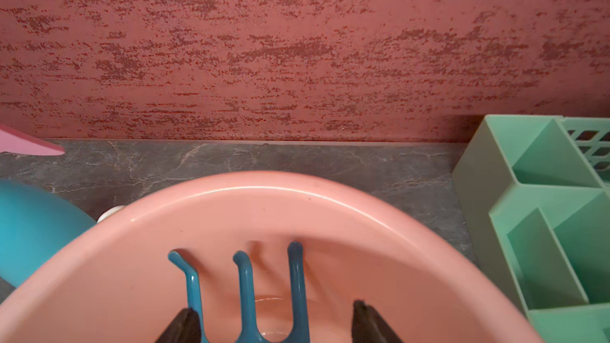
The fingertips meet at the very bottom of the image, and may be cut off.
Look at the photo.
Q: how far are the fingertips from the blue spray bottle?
about 24.9 cm
